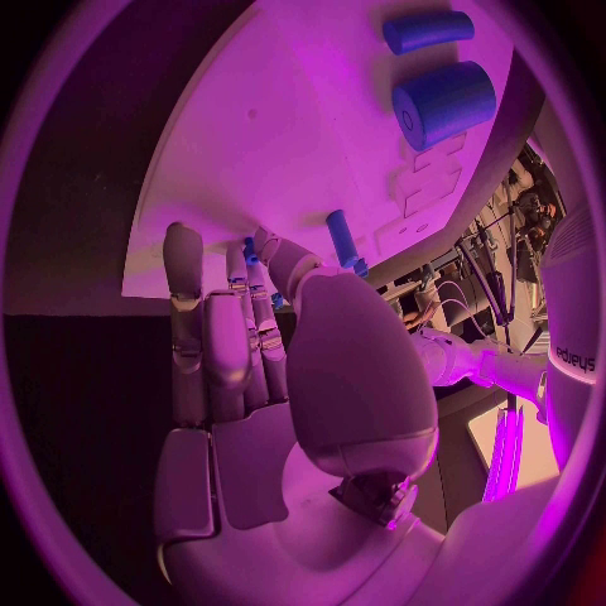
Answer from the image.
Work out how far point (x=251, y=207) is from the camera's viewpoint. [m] 0.12 metres
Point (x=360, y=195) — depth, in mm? 141 millimetres
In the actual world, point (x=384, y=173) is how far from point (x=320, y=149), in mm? 70 millimetres
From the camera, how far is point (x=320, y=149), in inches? 4 inches
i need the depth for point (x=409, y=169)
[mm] 111 millimetres
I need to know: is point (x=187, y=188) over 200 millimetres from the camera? Nope
